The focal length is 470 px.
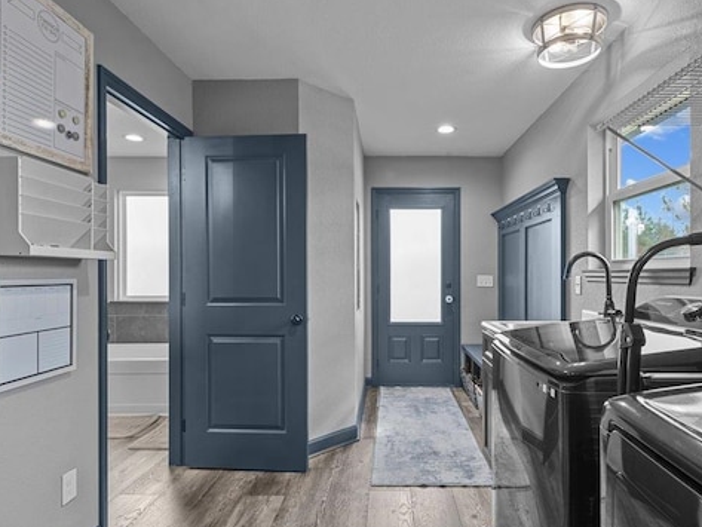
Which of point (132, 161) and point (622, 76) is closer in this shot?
point (622, 76)

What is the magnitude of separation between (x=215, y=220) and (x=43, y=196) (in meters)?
1.27

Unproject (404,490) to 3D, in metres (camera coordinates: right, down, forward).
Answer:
(0.31, 1.28, 2.59)

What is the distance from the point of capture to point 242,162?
9.79 ft

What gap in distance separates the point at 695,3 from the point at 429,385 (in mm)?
4063

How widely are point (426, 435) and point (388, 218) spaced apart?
8.08 feet

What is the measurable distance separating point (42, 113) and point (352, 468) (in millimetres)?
2433

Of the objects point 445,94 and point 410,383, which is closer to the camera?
point 445,94

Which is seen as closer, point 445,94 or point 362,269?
point 445,94

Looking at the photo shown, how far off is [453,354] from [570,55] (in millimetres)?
3440

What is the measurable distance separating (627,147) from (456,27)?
1.14 meters

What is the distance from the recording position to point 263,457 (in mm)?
2942

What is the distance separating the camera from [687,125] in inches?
73.9

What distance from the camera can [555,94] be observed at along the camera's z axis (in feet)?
10.2

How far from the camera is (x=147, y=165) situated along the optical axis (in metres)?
4.88

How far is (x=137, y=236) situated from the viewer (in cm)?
488

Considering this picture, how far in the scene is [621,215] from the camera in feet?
8.31

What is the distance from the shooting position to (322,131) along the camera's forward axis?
3.25m

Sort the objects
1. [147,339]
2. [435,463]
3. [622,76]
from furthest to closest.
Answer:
[147,339], [435,463], [622,76]

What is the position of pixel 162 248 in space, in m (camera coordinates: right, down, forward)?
(-1.88, -0.15, 4.87)

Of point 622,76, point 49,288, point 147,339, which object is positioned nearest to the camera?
point 49,288

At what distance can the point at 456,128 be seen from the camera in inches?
157

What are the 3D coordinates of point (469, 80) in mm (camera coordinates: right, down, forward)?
(771, -1175, 2975)
